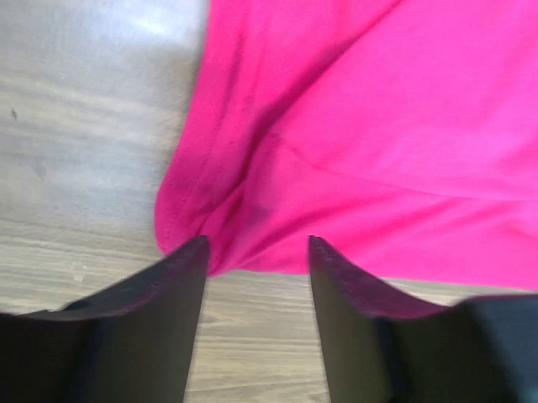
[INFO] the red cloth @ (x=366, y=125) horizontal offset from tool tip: 5.5 cm right
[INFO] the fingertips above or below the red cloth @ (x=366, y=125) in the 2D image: below
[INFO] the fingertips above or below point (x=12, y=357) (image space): above
